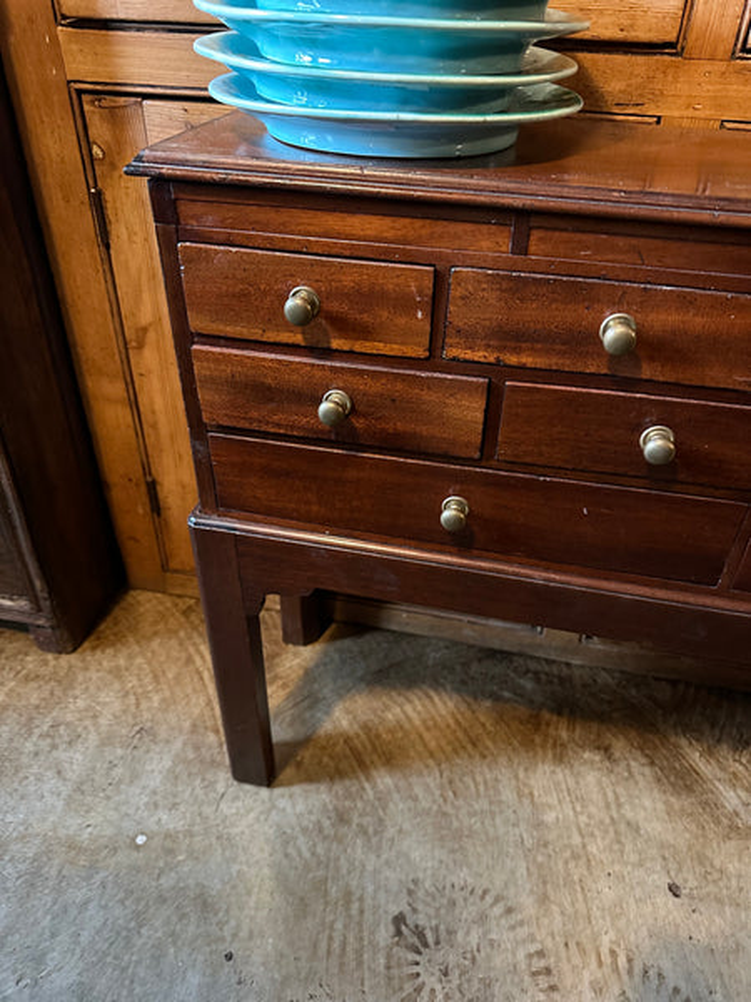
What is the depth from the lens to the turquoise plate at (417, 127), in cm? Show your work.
Edge pixels: (212, 97), (581, 109)
True size across the line of sight ≈ 35.5 cm
Size in pixels = √((581 − 212)² + (109 − 97)²) = 369 px
Focal length ≈ 760 px
Distance from the camera = focal length × true size ÷ size in pixels = 760 × 35.5 ÷ 369 = 73.1 cm
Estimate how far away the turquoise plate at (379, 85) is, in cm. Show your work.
Edge pixels: (193, 49), (576, 70)
True size across the line of sight ≈ 35.6 cm
Size in pixels = √((576 − 193)² + (70 − 49)²) = 384 px
Distance from the camera = focal length × true size ÷ size in pixels = 760 × 35.6 ÷ 384 = 70.5 cm
